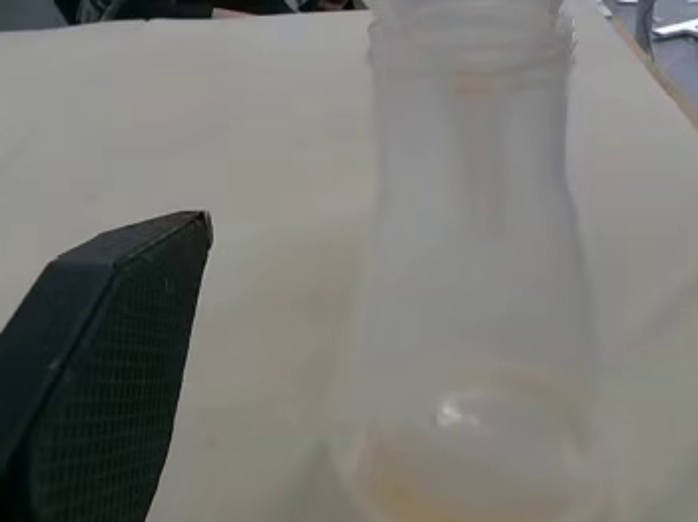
| distance camera to pixel (643, 70) (cm) | 53.0 |
| range to pixel (599, 515) (cm) | 22.3 |
| camera depth of pixel (280, 481) (cm) | 24.4 |
| pixel (353, 513) range from camera (cm) | 23.2 |
| pixel (280, 475) depth (cm) | 24.6 |
| farther item, pixel (625, 46) vs pixel (513, 507) | pixel (625, 46) |
